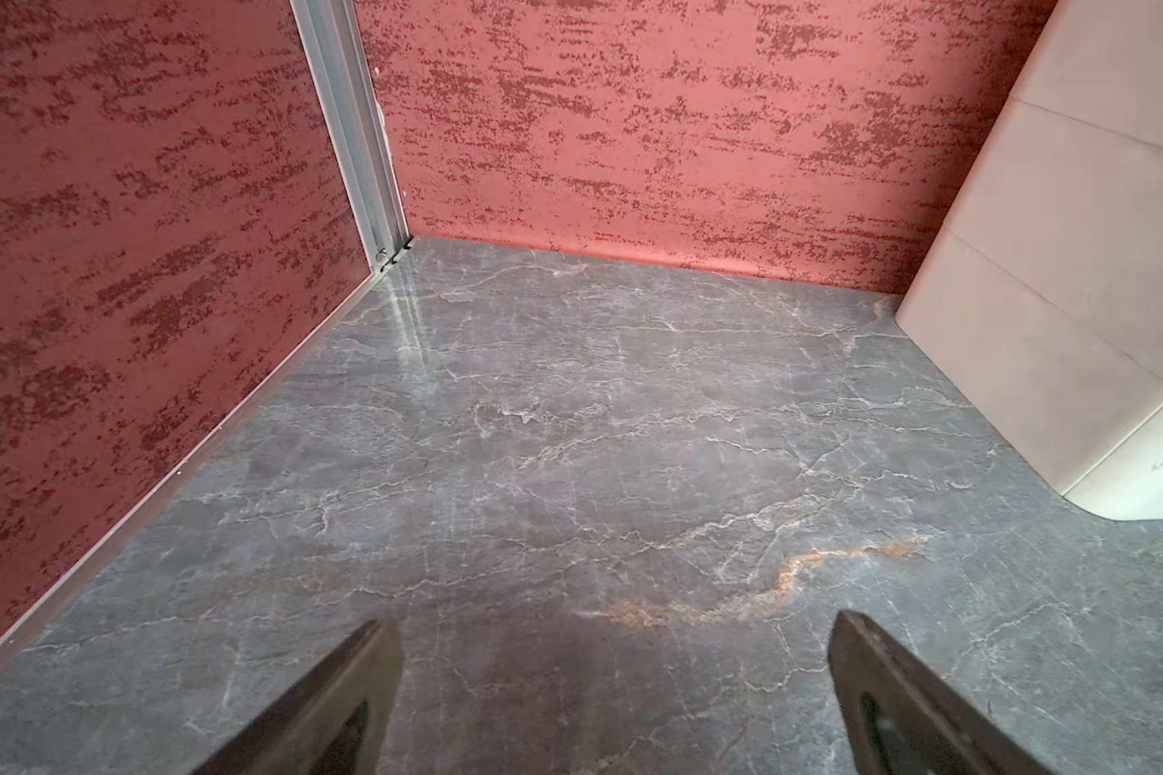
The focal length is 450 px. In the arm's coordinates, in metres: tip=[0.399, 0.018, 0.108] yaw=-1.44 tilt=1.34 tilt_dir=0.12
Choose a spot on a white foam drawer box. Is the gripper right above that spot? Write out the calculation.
White foam drawer box: at (1091, 260)
Where the gripper would land: (595, 766)
Gap right in the picture ≈ 0.249 m
Gap up in the picture ≈ 0.179 m
Picture right, in the arm's axes = (cos(yaw), sin(yaw)) = (cos(-1.44), sin(-1.44)) = (0.130, -0.991)
Picture up, in the arm's axes = (-sin(yaw), cos(yaw)) = (0.991, 0.130)
Move = gap right * picture right + gap up * picture up = 0.249 * (0.130, -0.991) + 0.179 * (0.991, 0.130) = (0.210, -0.223) m
New position = tip + move = (0.399, 0.018) + (0.210, -0.223) = (0.609, -0.205) m
Length of the move = sqrt(0.210^2 + (-0.223)^2) = 0.306 m
Lined up (within 0.02 m)? 0.306 >= 0.02, so no
